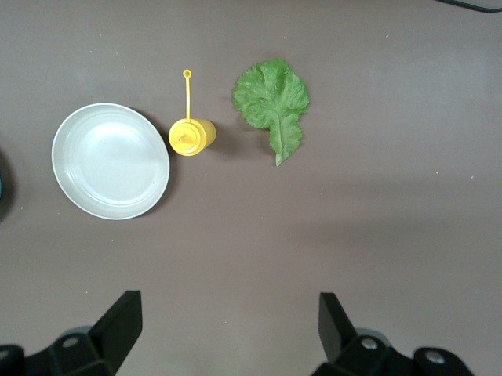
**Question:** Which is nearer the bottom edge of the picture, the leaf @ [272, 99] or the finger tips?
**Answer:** the finger tips

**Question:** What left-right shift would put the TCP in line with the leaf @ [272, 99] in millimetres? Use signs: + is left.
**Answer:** -46

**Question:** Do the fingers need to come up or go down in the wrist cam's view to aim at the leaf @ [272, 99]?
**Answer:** up

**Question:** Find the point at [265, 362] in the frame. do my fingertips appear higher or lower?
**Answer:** higher

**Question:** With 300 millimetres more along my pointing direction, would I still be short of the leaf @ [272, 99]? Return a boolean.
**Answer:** true

